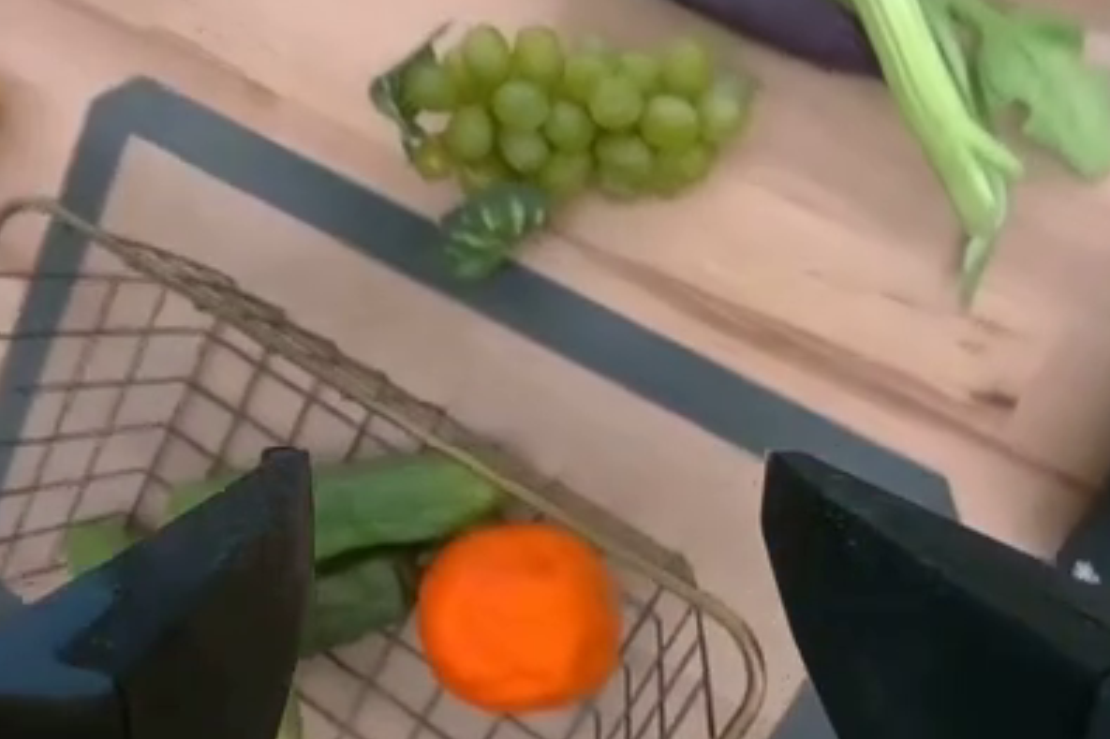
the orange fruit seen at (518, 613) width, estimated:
73 millimetres
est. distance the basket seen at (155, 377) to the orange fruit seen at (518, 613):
216 millimetres
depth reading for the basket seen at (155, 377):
434 millimetres
